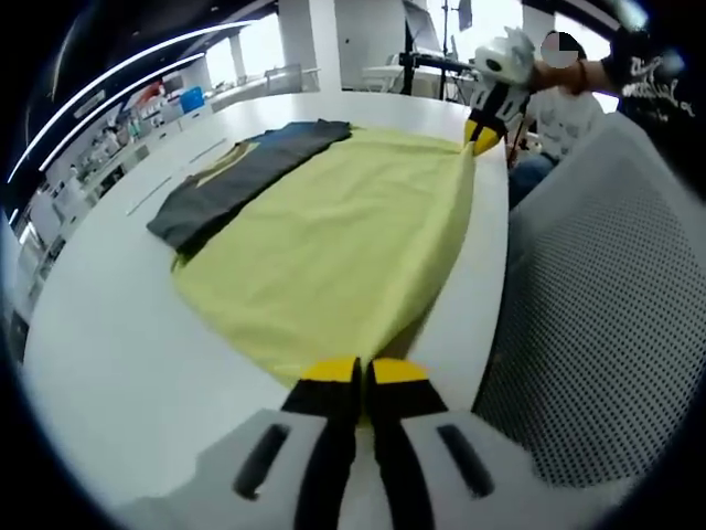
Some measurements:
The dark garment @ x=231, y=177 is how far from the camera?
28 centimeters
Are the camera and the surface at x=363, y=292 more than 7 centimeters apart? Reply YES or NO.
YES
nearer the camera? the surface at x=469, y=218 or the surface at x=224, y=301
the surface at x=224, y=301
Report the depth value at the yellow garment @ x=331, y=243.
19 centimeters
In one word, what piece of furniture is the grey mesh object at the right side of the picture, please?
Chair
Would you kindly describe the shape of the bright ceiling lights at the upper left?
They are long, thin strips.
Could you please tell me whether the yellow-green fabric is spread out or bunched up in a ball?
The yellow-green fabric is spread out.
